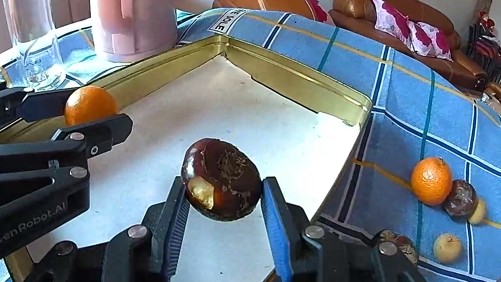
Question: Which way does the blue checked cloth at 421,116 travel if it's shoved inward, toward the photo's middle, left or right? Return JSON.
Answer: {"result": "left"}

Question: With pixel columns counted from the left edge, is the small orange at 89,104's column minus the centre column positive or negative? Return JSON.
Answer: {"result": "negative"}

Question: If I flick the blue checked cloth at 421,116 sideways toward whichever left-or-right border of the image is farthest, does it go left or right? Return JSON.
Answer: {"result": "left"}

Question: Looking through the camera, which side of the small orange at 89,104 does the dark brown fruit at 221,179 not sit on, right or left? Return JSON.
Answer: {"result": "left"}

